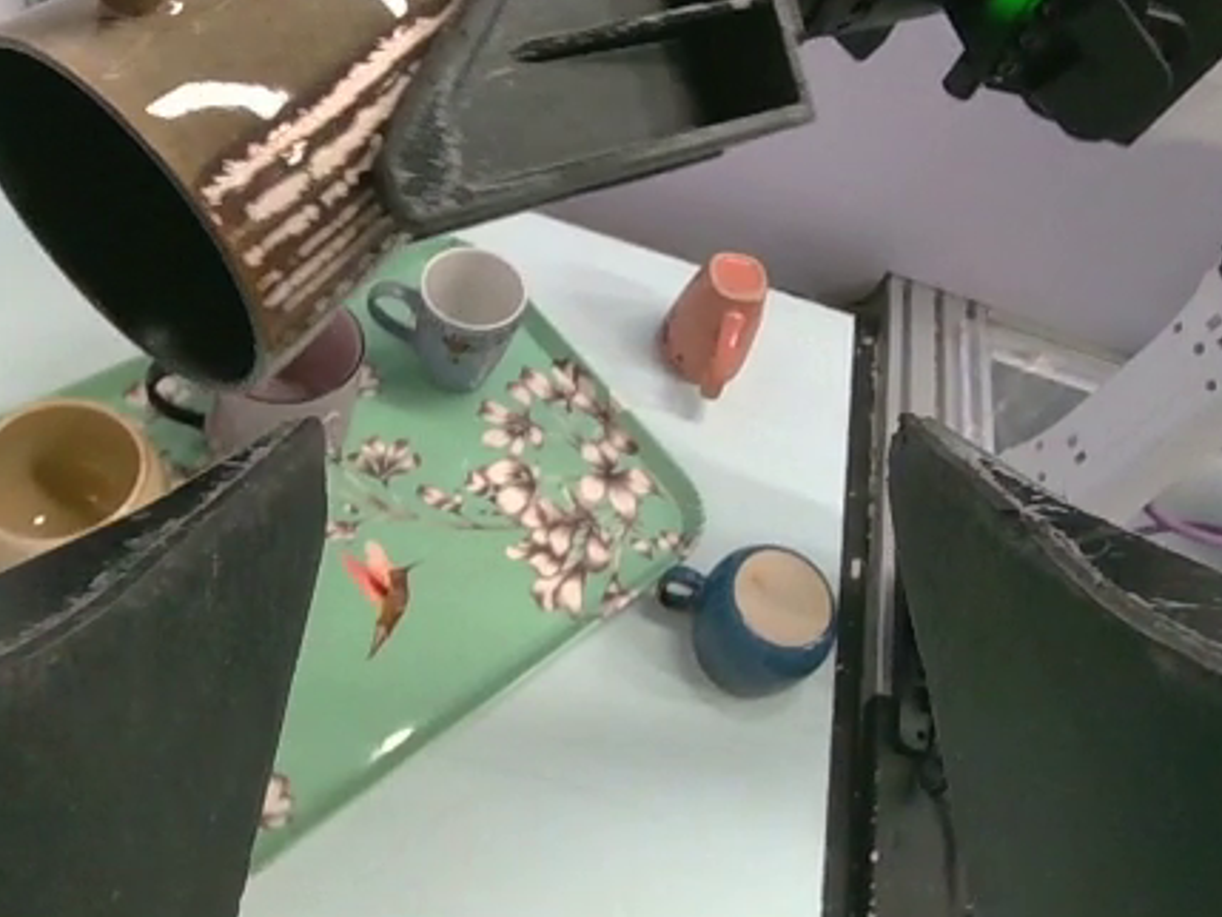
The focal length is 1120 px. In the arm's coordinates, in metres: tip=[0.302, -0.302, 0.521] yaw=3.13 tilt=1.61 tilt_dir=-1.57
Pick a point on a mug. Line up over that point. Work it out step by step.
Mug: pixel (240, 101)
Spot straight below the gripper: below the picture
Error right in the picture ~ -0.057 m
Error up in the picture ~ 0.043 m
Picture right, in the arm's axes = (cos(yaw), sin(yaw)) = (cos(3.13), sin(3.13)) = (-1.000, 0.012)
Picture up, in the arm's axes = (-sin(yaw), cos(yaw)) = (-0.012, -1.000)
Move = error right * picture right + error up * picture up = -0.057 * (-1.000, 0.012) + 0.043 * (-0.012, -1.000) = (0.056, -0.044) m
Goal = tip + move = (0.302, -0.302) + (0.056, -0.044) = (0.358, -0.346) m
Length of the move = sqrt(0.056**2 + (-0.044)**2) = 0.071 m
Lined up before the move (within 0.02 m)? 0.071 >= 0.02, so no
